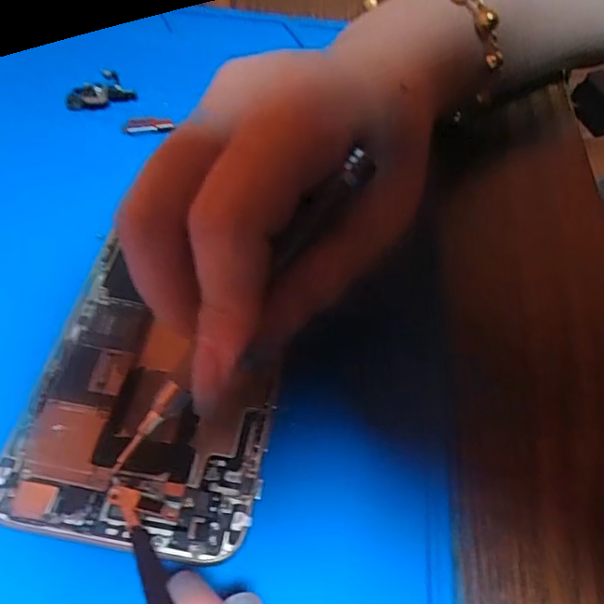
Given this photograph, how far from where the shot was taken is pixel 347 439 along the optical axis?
14.9 cm

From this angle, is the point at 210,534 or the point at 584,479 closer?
the point at 210,534

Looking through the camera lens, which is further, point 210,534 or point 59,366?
point 59,366

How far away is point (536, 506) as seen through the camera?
144 millimetres

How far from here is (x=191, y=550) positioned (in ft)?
0.415

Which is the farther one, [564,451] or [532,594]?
[564,451]

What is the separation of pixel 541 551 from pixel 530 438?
0.030 meters

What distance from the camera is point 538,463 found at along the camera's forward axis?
151 mm

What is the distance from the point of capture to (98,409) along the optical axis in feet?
0.470

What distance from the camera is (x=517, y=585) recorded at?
0.133 m

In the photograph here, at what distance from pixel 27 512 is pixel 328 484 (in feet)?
0.248

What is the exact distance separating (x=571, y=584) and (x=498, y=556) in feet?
0.061

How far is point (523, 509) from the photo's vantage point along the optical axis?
14.4 centimetres

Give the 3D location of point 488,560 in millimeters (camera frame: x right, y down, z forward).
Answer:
(48, 67, 136)

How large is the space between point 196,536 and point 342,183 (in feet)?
0.309

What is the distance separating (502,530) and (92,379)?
0.120 m

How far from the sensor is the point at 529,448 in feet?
0.501

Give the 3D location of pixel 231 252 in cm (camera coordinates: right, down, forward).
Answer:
(-1.5, -1.1, 11.2)

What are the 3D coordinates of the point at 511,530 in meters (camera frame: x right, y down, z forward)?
(0.056, 0.061, 0.141)

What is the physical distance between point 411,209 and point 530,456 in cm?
7.9

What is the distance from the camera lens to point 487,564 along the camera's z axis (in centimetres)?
13.6
